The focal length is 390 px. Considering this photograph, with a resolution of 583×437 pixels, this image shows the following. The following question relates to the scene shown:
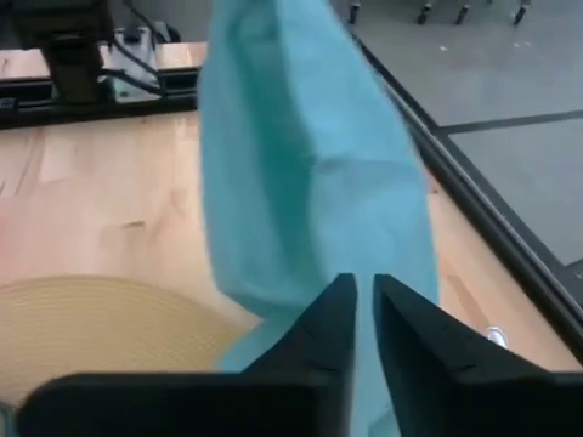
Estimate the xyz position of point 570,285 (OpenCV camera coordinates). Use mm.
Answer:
(468, 113, 616)

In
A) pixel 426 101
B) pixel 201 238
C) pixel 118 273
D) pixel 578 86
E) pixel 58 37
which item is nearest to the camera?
pixel 118 273

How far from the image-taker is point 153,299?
0.321m

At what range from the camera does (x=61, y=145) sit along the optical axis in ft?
1.453

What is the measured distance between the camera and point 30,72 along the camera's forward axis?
525mm

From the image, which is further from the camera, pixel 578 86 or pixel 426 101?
pixel 578 86

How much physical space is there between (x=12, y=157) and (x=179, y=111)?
7.00 inches

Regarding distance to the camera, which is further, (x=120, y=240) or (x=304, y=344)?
(x=120, y=240)

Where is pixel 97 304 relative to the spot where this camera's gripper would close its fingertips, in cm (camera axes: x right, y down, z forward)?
(-16.9, 4.7, 20.9)

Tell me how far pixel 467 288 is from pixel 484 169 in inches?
62.62

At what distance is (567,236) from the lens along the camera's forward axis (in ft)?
4.861

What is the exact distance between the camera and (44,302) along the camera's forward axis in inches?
12.38

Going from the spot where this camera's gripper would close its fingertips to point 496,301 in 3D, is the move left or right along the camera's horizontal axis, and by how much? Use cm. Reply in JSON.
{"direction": "right", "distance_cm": 16.5}

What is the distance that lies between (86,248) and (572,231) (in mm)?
1750

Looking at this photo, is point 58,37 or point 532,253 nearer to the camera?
point 532,253

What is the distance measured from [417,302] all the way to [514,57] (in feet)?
10.130

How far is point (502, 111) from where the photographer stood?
2.090 metres

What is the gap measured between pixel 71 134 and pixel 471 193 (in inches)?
17.61

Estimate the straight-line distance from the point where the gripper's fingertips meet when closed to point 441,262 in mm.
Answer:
287

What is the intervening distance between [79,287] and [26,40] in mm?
244

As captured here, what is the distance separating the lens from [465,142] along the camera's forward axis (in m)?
1.864

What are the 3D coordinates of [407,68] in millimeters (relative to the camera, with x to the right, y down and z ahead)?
(706, -909, 2328)

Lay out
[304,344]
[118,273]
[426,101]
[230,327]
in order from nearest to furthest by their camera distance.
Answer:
[304,344]
[230,327]
[118,273]
[426,101]

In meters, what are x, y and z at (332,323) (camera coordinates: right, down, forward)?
(0.008, 0.020, 0.073)

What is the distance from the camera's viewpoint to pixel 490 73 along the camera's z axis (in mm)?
2374

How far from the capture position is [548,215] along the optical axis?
5.106 feet

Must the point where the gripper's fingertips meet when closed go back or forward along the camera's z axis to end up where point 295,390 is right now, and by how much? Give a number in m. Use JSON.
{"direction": "back", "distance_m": 0.074}
